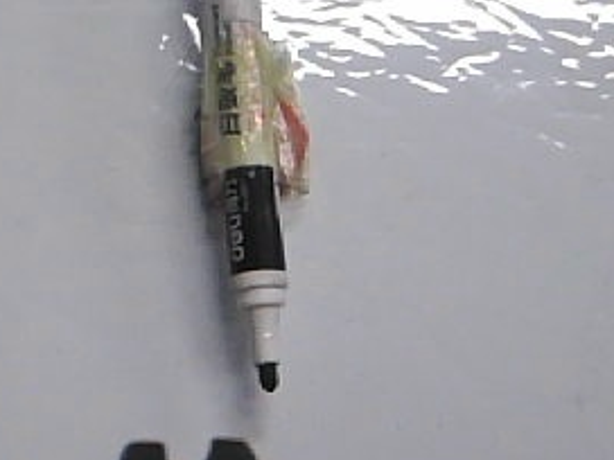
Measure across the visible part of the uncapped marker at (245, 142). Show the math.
Actual size ≈ 1.8 cm
Edge pixels: (205, 145), (273, 141)
Apparent size = sqrt((273 - 205)^2 + (145 - 141)^2) = 68 px
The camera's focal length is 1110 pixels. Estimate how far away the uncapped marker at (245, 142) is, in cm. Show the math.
Depth = focal length * actual size / apparent size = 1110 * 1.8 / 68 = 29.4 cm
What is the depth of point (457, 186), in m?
0.312
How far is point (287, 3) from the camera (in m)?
0.330
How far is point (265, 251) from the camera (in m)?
0.280
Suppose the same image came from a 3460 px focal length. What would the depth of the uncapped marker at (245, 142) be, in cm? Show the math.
Depth = focal length * actual size / apparent size = 3460 * 1.8 / 68 = 91.6 cm
